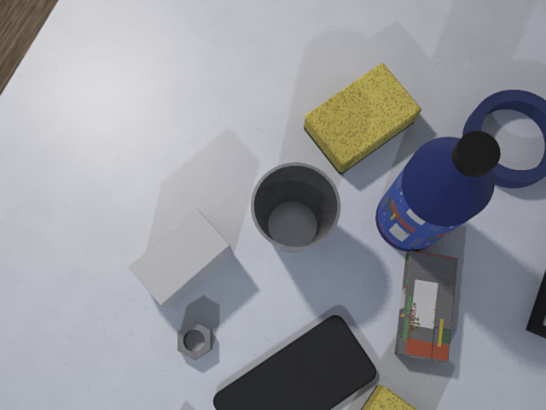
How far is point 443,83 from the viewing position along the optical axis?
0.67 metres

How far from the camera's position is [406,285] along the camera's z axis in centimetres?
59.8

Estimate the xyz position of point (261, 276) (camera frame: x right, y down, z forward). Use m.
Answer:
(-0.012, 0.073, 0.622)

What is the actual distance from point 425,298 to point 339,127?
19.0 centimetres

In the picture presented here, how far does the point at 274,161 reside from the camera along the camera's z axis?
2.133 ft

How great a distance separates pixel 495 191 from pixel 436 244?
0.09 metres

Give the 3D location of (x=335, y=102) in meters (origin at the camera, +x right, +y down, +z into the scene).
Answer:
(0.065, -0.106, 0.628)

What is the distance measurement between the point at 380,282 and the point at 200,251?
18.7 centimetres

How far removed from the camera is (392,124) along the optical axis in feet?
2.04

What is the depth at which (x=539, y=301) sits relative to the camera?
0.60 meters

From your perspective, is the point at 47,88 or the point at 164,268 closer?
the point at 164,268

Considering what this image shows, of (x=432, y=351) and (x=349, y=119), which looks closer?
(x=432, y=351)

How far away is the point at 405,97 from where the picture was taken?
62.9 centimetres

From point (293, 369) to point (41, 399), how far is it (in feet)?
0.81

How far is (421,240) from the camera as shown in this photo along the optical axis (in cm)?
56.3

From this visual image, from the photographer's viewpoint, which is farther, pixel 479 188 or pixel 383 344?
pixel 383 344

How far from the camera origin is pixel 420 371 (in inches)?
23.64
